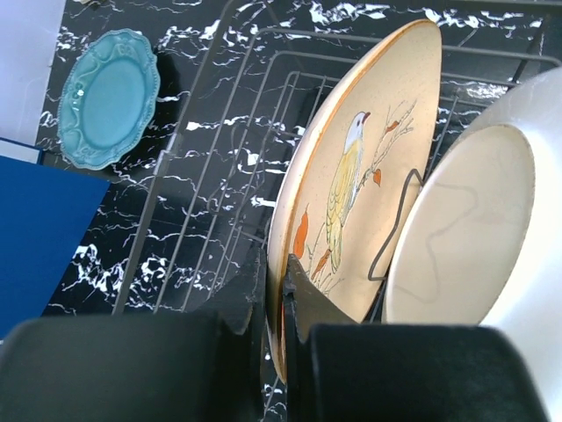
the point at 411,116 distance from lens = 225 mm.
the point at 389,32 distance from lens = 334 mm.
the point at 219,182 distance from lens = 401 mm.
